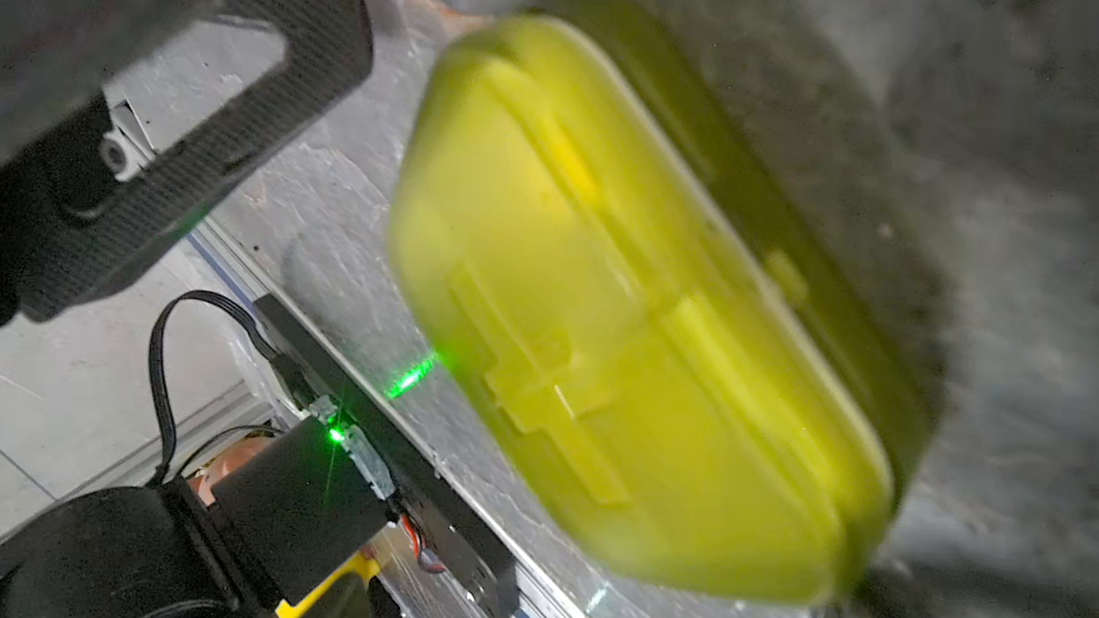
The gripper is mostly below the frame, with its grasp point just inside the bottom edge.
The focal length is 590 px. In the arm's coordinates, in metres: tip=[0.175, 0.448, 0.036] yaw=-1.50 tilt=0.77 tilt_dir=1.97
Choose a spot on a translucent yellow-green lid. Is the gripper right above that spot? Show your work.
Translucent yellow-green lid: at (658, 343)
Spot straight below the gripper: (707, 485)
Offset right in the image ≈ 0.002 m
Offset up in the image ≈ 0.053 m
Image right, in the arm's axes = (cos(yaw), sin(yaw)) = (cos(-1.50), sin(-1.50)) = (0.071, -0.997)
Image up, in the arm's axes = (-sin(yaw), cos(yaw)) = (0.997, 0.071)
Move = offset right × image right + offset up × image up = 0.002 × (0.071, -0.997) + 0.053 × (0.997, 0.071) = (0.053, 0.002) m
New position = tip + move = (0.175, 0.448) + (0.053, 0.002) = (0.228, 0.450) m
Distance to move = √(0.053² + 0.002²) = 0.053 m
Lined up (within 0.02 m)? 0.053 ≥ 0.02, so no
